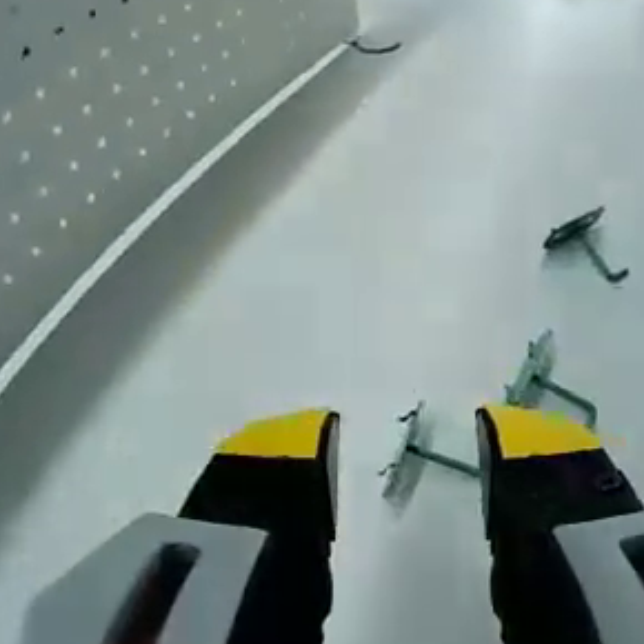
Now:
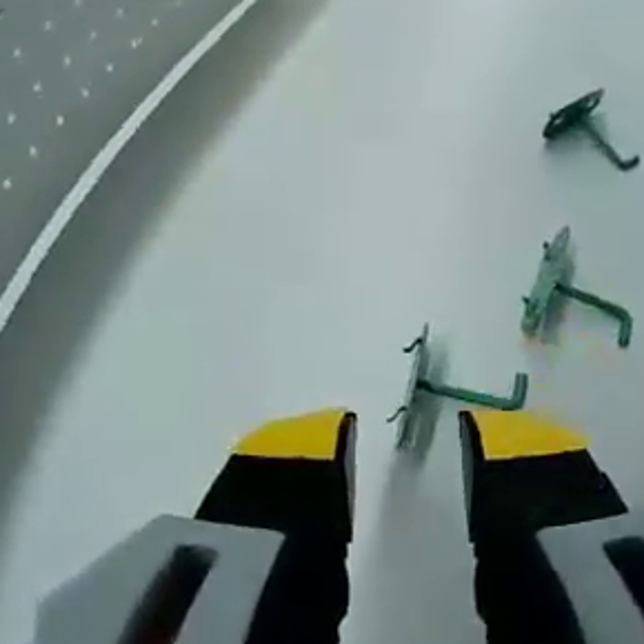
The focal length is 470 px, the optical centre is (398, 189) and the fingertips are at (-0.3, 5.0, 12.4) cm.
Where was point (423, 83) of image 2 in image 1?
[445, 186]
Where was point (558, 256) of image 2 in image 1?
[540, 354]
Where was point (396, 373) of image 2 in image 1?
[390, 436]
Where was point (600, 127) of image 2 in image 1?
[596, 241]
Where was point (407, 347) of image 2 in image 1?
[402, 417]
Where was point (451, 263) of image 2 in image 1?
[447, 351]
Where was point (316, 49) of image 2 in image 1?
[352, 141]
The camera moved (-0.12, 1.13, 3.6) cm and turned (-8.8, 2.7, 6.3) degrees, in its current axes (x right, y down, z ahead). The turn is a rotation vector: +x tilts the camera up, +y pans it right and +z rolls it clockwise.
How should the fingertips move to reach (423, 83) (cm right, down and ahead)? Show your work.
In image 1: (445, 186)
Lens distortion: too large to triangulate
Depth ~ 27.9 cm
Right of the camera = (x - centre x) * depth / focal length = (423 - 398) * 27.9 / 470 = 1.5 cm
Down from the camera = (y - centre y) * depth / focal length = (83 - 189) * 27.9 / 470 = -6.3 cm
From the fingertips = (right, down, depth) - fingertips = (1.5, -6.3, 27.9) - (-0.3, 5.0, 12.4) = (1.8, -11.3, 15.5) cm
Would the fingertips close on that exact spot? no
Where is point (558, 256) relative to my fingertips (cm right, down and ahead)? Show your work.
In image 1: (540, 354)
Lens distortion: too large to triangulate
Depth ~ 18.1 cm
Right of the camera ~ 6.5 cm
Down from the camera ~ 2.7 cm
From the fingertips = (right, down, depth) - fingertips = (6.5, 2.7, 18.1) - (-0.3, 5.0, 12.4) = (6.8, -2.3, 5.7) cm
Would the fingertips close on that exact spot? no
